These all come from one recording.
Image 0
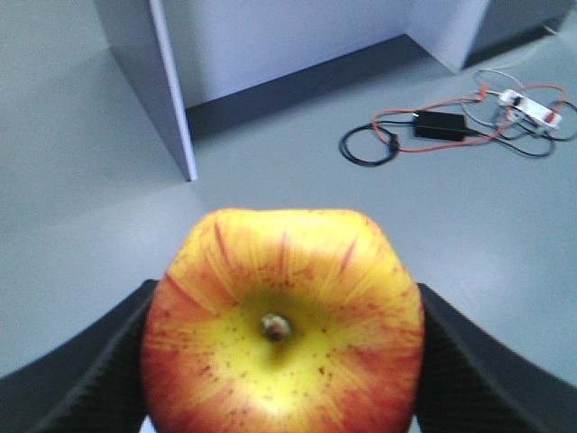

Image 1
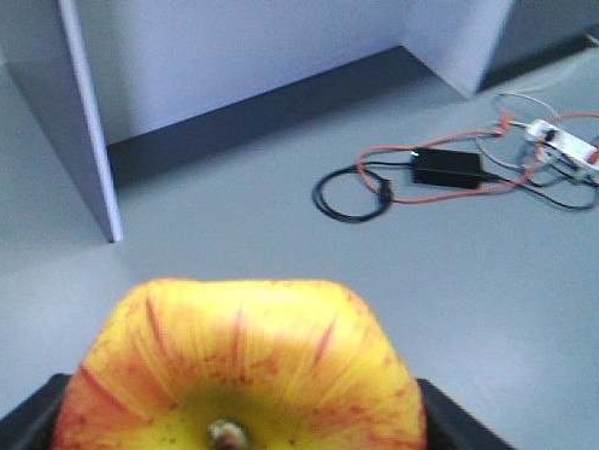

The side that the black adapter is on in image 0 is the right.
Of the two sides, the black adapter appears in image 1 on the right.
